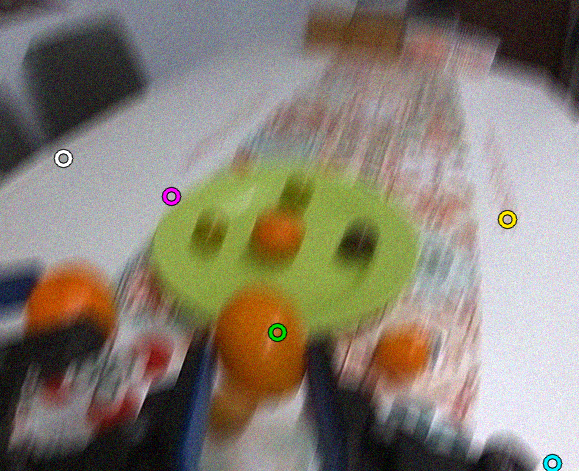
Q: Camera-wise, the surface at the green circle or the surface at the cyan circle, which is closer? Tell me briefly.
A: That would be the surface at the green circle.
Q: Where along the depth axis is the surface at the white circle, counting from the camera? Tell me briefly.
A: Maybe 516 mm.
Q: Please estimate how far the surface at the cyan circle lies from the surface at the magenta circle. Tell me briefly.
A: The distance is about 422 mm.
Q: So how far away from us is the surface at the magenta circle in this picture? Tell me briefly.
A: 419 mm from the camera.
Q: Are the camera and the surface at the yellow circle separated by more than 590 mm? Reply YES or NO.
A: NO
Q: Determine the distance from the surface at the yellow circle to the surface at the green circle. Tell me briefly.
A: About 363 mm.
